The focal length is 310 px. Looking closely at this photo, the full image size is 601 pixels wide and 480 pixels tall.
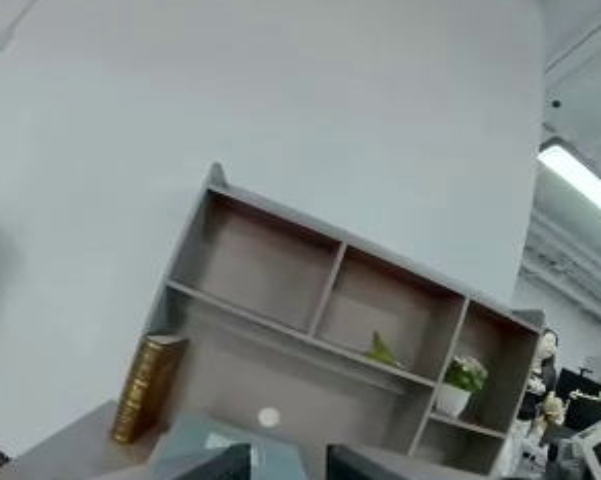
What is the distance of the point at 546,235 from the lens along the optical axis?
9.014ft

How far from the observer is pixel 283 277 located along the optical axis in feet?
2.414

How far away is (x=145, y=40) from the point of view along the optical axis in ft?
2.784

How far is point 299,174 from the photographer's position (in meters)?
0.806

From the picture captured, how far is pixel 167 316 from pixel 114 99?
2.112 feet

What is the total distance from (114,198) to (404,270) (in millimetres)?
731

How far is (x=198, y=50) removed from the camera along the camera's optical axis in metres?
0.856

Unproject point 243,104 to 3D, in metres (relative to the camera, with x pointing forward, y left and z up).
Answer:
(0.831, 0.150, 0.374)

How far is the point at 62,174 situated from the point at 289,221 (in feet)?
2.151

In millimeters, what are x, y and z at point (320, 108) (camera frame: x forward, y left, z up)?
(853, -55, 366)

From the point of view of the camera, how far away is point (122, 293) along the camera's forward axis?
69.2 cm

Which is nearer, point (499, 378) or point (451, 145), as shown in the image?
point (499, 378)

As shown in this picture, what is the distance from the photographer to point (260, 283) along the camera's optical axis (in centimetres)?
72.6

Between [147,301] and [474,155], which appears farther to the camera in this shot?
[474,155]

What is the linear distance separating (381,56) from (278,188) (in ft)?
1.811

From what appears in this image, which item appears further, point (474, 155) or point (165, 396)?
point (474, 155)

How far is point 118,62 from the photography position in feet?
2.703

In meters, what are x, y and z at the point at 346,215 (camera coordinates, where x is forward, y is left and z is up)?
(0.798, -0.118, 0.064)

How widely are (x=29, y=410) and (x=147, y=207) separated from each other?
2.156 ft

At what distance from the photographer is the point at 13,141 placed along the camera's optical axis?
740mm

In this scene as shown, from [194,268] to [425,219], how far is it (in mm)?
610
